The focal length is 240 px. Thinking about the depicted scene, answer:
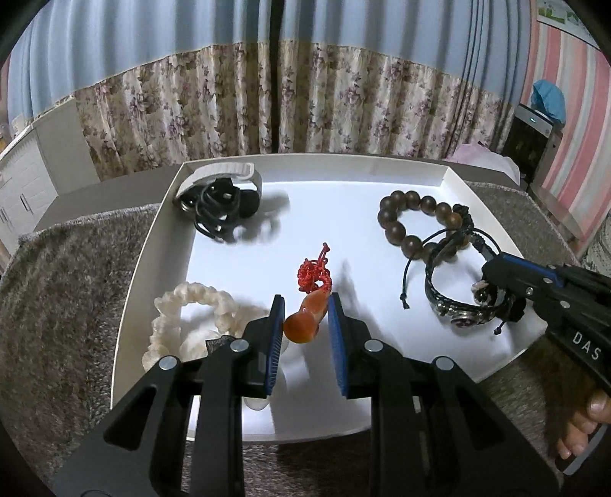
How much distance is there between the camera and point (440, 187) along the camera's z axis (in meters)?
0.284

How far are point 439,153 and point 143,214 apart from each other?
1788 mm

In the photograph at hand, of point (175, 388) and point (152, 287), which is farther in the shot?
point (152, 287)

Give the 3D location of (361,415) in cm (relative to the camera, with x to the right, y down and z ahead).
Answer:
(3.3, 10.0, 10.9)

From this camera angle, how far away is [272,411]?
0.108 metres

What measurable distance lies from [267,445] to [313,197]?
0.218 m

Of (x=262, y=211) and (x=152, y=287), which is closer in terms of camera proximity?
(x=152, y=287)

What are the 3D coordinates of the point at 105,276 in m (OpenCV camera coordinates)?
(-0.179, 0.028, 0.154)

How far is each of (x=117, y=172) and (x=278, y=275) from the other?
1549mm

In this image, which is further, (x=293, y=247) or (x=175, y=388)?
(x=293, y=247)

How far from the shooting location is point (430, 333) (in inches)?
5.77

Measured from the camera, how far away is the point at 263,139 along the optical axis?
4.092ft

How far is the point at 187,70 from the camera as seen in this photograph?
86.9cm

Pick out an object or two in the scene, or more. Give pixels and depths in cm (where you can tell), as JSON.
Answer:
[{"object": "knotted red cord", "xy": [315, 273]}, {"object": "shaggy grey-brown rug", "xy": [69, 291]}, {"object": "shallow white tray", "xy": [160, 245], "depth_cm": 15.9}, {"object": "round silver ornament", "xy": [464, 317], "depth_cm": 12.7}]

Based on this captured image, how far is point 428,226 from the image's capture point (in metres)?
0.228

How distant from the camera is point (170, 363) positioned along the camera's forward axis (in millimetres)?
64

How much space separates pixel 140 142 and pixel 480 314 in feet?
5.307

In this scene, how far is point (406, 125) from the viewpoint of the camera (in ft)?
4.386
